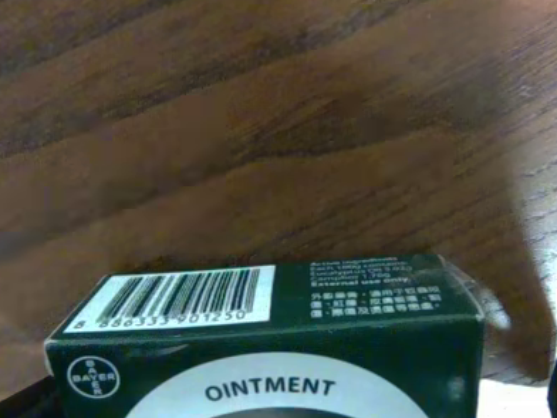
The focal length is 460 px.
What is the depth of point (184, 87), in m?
0.080
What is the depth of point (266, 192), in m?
0.087
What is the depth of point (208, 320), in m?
0.068
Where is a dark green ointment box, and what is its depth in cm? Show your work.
Pixel: (274, 350)
Opposite edges: (47, 362), (480, 362)
Size in pixels = 480 − 47 = 433 px
Actual size ≈ 6.2 cm
Distance from the camera = focal length × actual size ÷ size in pixels = 460 × 6.2 ÷ 433 = 6.6 cm
